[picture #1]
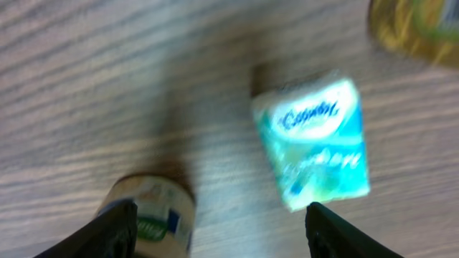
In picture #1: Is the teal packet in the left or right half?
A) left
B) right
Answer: B
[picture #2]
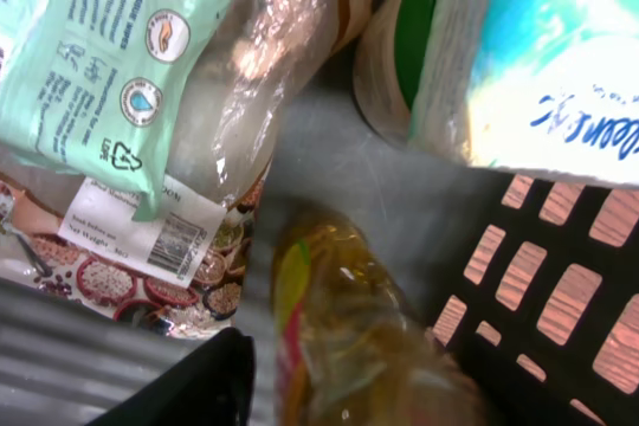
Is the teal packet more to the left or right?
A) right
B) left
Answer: B
